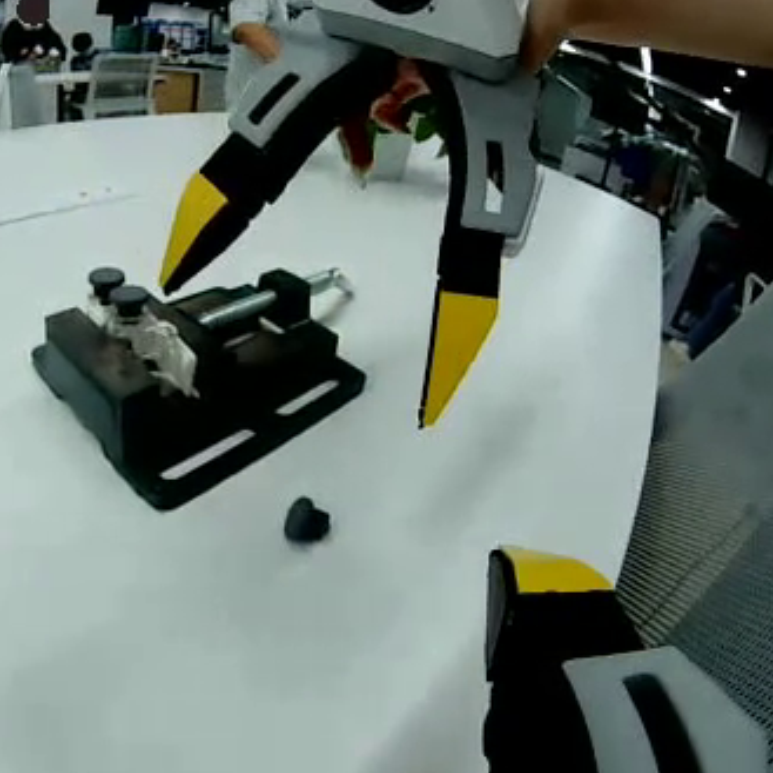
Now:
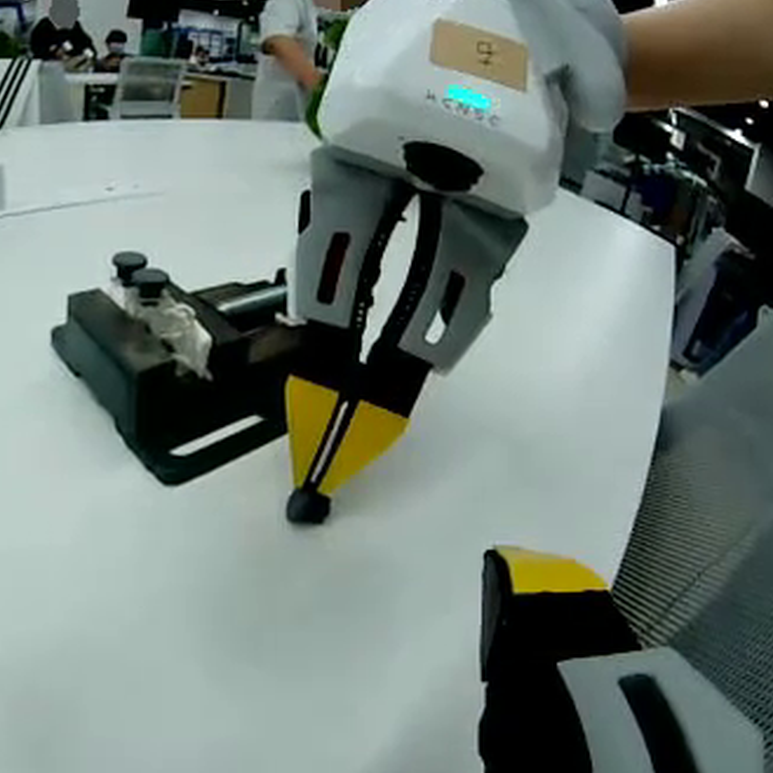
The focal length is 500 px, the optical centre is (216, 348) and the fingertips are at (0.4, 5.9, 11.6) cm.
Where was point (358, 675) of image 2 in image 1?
[360, 690]
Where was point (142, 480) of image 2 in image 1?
[133, 505]
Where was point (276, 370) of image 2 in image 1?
[266, 376]
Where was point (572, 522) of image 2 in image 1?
[570, 517]
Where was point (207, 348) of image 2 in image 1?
[192, 366]
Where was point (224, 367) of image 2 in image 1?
[211, 379]
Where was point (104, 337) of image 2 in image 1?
[85, 361]
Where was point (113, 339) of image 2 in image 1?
[95, 363]
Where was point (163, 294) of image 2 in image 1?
[143, 312]
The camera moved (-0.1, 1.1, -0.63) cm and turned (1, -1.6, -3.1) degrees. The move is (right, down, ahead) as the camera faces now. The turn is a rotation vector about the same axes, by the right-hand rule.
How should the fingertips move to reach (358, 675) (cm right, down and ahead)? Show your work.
In image 1: (360, 690)
Lens distortion: too large to triangulate
Estimated depth ≈ 13.7 cm
Right of the camera ≈ 4.8 cm
Down from the camera ≈ 11.0 cm
From the fingertips = (right, down, depth) - fingertips = (4.8, 11.0, 13.7) - (0.4, 5.9, 11.6) = (4.4, 5.1, 2.1) cm
Would the fingertips close on that exact spot? no
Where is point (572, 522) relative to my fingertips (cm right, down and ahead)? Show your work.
In image 1: (570, 517)
Lens distortion: too large to triangulate
Estimated depth ≈ 19.7 cm
Right of the camera ≈ 18.3 cm
Down from the camera ≈ 9.0 cm
From the fingertips = (right, down, depth) - fingertips = (18.3, 9.0, 19.7) - (0.4, 5.9, 11.6) = (17.9, 3.1, 8.1) cm
Would the fingertips close on that exact spot? no
